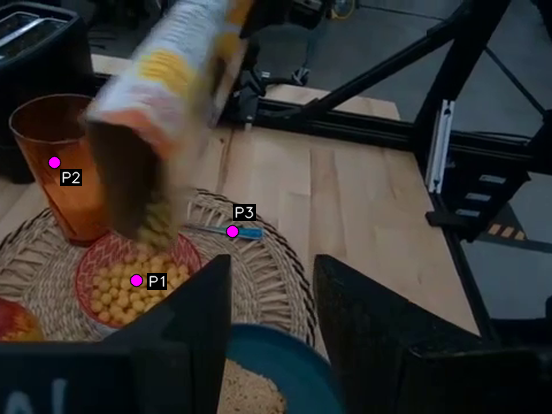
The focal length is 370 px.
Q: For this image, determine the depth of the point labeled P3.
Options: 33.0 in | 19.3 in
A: 19.3 in
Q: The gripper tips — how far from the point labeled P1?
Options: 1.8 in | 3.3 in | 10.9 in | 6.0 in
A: 10.9 in
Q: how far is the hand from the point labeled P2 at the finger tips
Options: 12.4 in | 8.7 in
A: 12.4 in
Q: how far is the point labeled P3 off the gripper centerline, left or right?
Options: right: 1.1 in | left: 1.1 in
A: left: 1.1 in
